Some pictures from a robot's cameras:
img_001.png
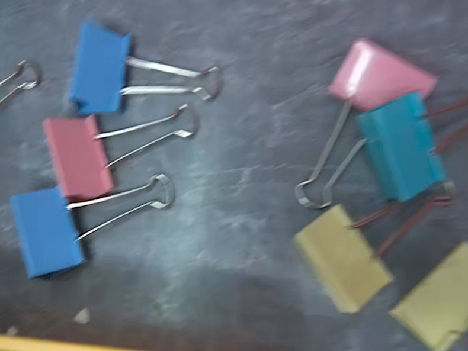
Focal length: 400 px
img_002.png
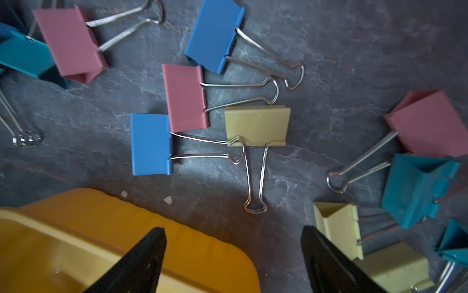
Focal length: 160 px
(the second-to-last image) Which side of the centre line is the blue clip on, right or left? right
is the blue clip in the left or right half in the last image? left
